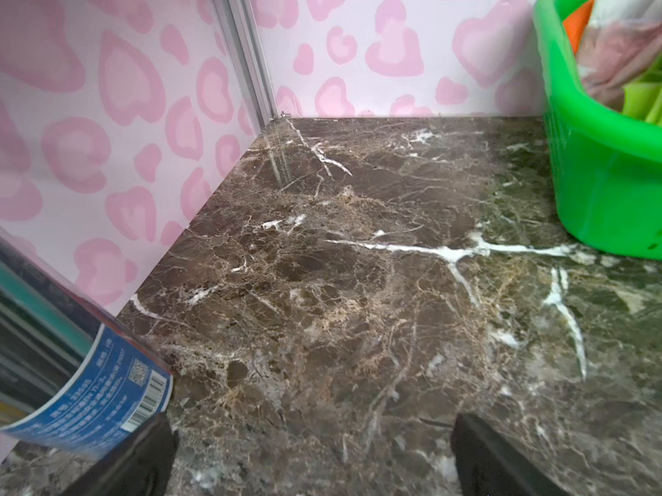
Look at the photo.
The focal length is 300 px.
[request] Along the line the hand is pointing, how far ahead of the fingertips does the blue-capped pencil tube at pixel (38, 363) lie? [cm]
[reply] 3.7cm
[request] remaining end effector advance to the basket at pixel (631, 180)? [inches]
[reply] 3.9in
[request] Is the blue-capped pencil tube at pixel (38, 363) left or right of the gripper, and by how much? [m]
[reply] left by 0.126m
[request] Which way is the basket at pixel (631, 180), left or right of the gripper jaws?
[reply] right
